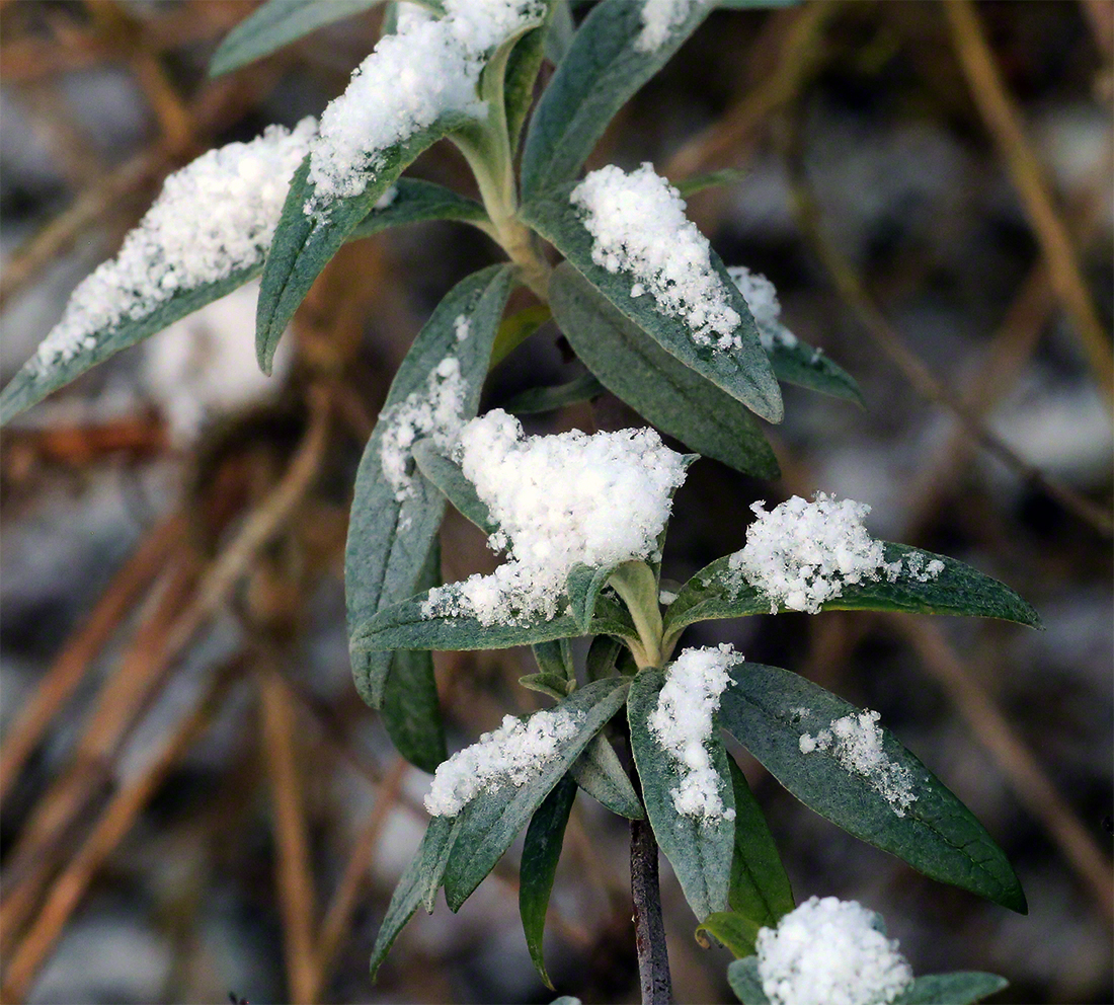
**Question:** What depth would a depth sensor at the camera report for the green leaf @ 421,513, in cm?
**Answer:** 21.3 centimetres

